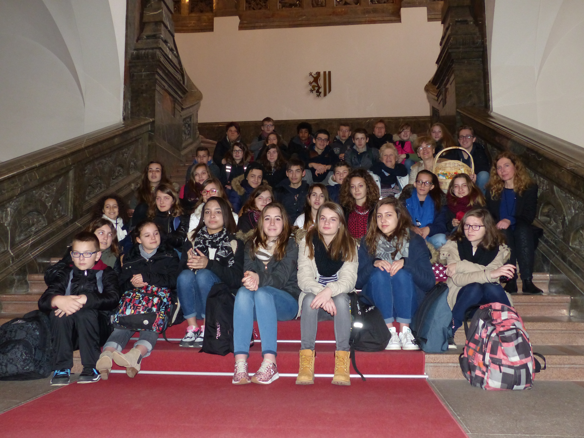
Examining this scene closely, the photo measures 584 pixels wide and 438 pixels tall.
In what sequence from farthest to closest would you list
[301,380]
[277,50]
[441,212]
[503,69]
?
[277,50] → [503,69] → [441,212] → [301,380]

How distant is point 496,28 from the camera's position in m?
5.92

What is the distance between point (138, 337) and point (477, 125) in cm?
440

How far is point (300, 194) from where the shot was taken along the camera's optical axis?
4.96m

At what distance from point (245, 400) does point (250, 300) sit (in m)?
0.66

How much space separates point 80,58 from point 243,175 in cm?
293

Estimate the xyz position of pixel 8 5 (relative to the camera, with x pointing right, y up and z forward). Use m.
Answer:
(-3.50, 2.63, 5.88)

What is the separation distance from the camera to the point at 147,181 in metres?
4.84

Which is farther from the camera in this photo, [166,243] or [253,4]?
[253,4]

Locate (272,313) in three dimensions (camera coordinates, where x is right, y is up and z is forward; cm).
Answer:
(-12, -58, 290)

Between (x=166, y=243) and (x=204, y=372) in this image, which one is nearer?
(x=204, y=372)

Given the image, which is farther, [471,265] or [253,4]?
[253,4]

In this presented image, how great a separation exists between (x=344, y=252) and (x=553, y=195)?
75.8 inches

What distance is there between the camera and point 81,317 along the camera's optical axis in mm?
2900

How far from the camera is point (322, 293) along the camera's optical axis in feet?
9.27

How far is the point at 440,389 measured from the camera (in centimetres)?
258

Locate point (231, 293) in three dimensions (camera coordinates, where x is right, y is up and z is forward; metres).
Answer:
(-0.40, -0.49, 3.13)

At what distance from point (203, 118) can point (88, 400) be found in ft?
28.6

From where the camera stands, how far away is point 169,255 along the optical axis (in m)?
3.42

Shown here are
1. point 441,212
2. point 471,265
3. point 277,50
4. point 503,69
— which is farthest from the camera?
point 277,50

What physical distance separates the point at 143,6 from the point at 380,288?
18.8 feet

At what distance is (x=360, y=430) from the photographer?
201cm

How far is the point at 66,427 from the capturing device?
207 centimetres
